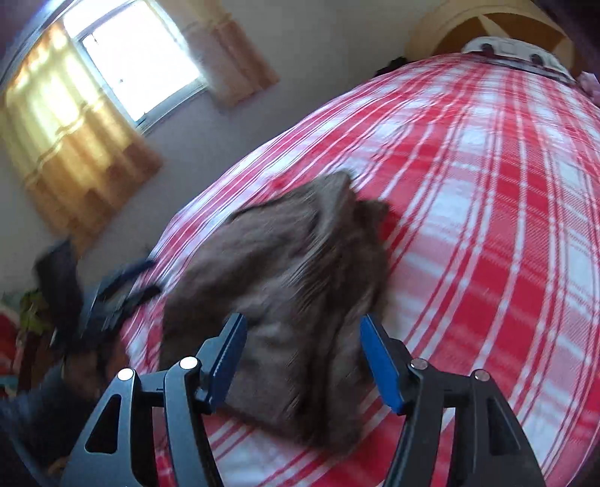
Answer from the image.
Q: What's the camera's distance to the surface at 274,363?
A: It's about 6.0 inches away.
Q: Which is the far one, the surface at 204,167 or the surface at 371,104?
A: Probably the surface at 204,167.
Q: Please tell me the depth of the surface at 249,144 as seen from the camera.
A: Around 49.8 inches.
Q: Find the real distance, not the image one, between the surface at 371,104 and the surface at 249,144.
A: It comes to 38.7 inches.
